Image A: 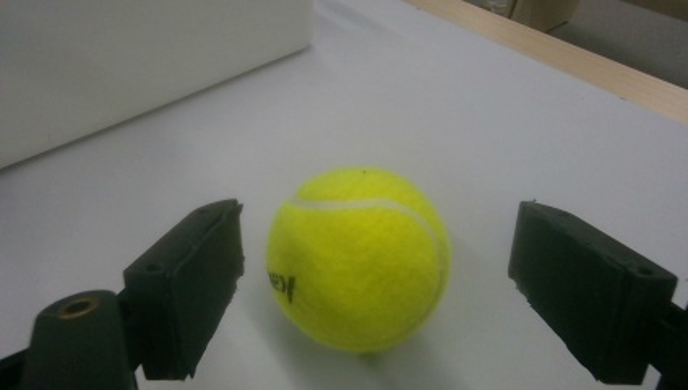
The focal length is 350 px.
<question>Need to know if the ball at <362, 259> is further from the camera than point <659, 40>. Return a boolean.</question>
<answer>False</answer>
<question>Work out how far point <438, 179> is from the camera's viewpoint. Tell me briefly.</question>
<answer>From the lens, point <438, 179> is about 20.5 centimetres away.</answer>
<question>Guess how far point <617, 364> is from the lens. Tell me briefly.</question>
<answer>The image puts point <617, 364> at a depth of 6.8 centimetres.</answer>
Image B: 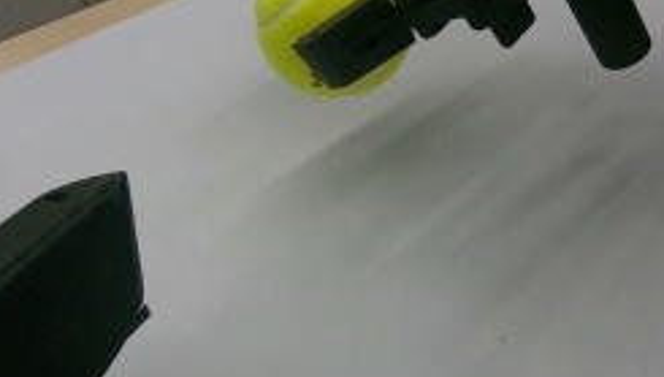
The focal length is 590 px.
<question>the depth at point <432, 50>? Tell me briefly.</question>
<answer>Point <432, 50> lies at roughly 37.1 centimetres from the camera.</answer>
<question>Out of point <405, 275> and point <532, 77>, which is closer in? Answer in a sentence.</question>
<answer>Looking at point <405, 275> and point <532, 77>, the camera sits closer to point <405, 275>.</answer>
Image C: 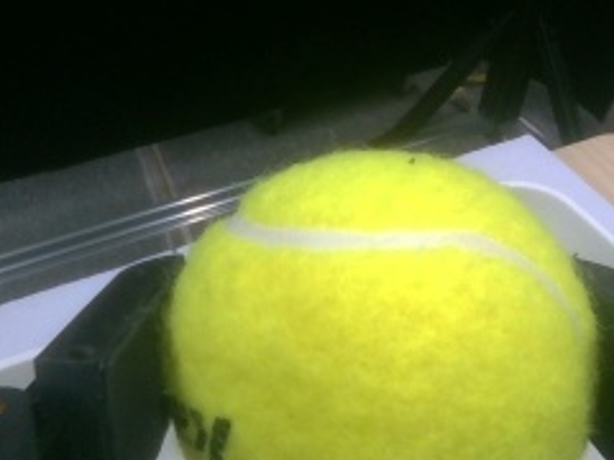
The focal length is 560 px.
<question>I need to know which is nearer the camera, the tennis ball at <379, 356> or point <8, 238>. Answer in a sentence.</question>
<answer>Weighing the tennis ball at <379, 356> against point <8, 238> for camera distance, the nearer is the tennis ball at <379, 356>.</answer>
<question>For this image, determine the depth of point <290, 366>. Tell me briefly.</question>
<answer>Point <290, 366> is at a depth of 6.9 centimetres.</answer>
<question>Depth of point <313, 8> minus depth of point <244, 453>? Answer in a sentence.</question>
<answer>From the viewpoint, point <313, 8> is farther than point <244, 453> by approximately 111.0 centimetres.</answer>
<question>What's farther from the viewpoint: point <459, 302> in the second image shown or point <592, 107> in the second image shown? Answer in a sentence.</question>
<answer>Comparing how far point <459, 302> in the second image shown and point <592, 107> in the second image shown are from the camera, the farther is point <592, 107> in the second image shown.</answer>
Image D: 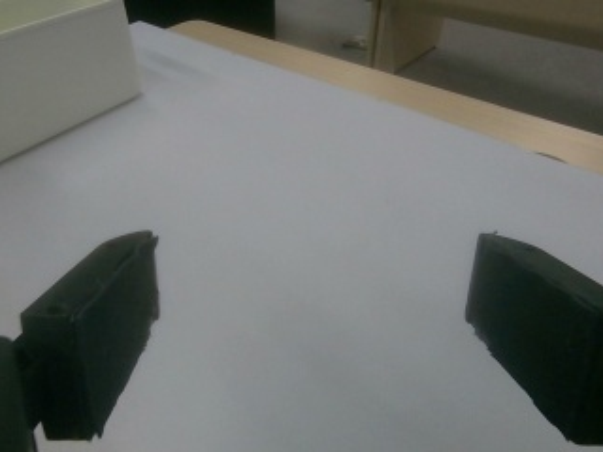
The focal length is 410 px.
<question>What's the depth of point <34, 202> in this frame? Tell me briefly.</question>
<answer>In camera coordinates, point <34, 202> has a depth of 29.8 centimetres.</answer>
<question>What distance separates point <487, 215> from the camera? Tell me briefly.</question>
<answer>The distance between the lens and point <487, 215> is 29.0 centimetres.</answer>
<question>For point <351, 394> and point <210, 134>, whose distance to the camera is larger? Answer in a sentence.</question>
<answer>Between point <351, 394> and point <210, 134>, the more distant from the lens is point <210, 134>.</answer>
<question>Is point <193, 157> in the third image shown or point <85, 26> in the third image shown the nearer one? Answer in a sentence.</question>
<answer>Looking at point <193, 157> in the third image shown and point <85, 26> in the third image shown, what sits nearer the lens is point <85, 26> in the third image shown.</answer>
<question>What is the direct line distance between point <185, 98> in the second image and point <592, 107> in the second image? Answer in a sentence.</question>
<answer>Point <592, 107> in the second image lies at a distance from point <185, 98> in the second image of about 23.4 centimetres.</answer>
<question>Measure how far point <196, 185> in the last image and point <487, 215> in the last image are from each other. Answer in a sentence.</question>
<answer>The Euclidean distance from point <196, 185> in the last image to point <487, 215> in the last image measures 21.1 centimetres.</answer>
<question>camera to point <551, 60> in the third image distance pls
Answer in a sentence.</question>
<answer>The camera sees point <551, 60> in the third image at a depth of 125.9 centimetres.</answer>
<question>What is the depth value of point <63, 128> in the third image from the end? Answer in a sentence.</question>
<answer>The camera is separated from point <63, 128> in the third image from the end by 34.3 centimetres.</answer>
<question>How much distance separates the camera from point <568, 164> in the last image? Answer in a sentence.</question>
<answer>Seen from the camera, point <568, 164> in the last image lies at a depth of 32.9 centimetres.</answer>
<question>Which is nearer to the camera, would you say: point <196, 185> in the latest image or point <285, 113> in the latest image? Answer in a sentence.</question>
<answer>In the depth comparison of point <196, 185> in the latest image and point <285, 113> in the latest image, the closer one is point <196, 185> in the latest image.</answer>
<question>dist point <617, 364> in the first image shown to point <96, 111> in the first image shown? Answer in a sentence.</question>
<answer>The real-world distance between point <617, 364> in the first image shown and point <96, 111> in the first image shown is approximately 26.4 centimetres.</answer>
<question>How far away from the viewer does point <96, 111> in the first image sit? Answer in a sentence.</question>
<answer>Point <96, 111> in the first image is at a depth of 21.4 centimetres.</answer>
